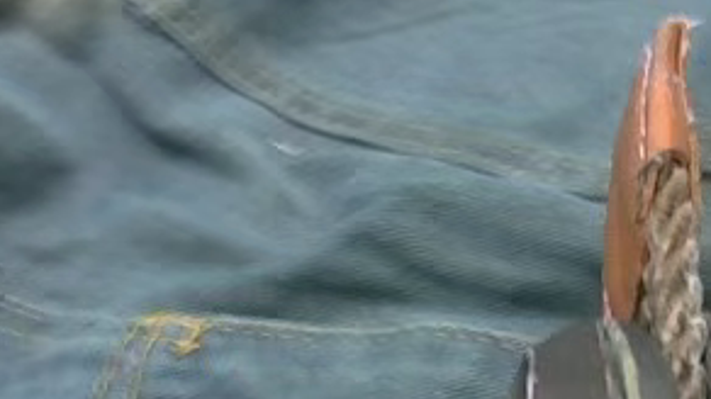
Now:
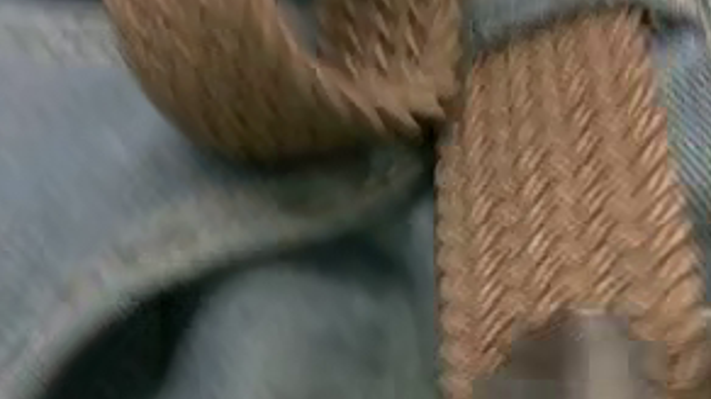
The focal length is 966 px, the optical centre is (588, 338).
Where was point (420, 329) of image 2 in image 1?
out of view
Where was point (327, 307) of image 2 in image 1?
out of view
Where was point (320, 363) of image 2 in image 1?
out of view
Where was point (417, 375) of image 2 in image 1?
out of view
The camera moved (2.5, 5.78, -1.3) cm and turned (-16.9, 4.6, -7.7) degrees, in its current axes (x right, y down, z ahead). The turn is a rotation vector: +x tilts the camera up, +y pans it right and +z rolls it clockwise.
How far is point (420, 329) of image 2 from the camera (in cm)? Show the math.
In image 1: out of view, so can't triangulate
Depth ≈ 11.2 cm
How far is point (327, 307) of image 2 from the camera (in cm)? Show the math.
In image 1: out of view, so can't triangulate
Depth ≈ 10.9 cm
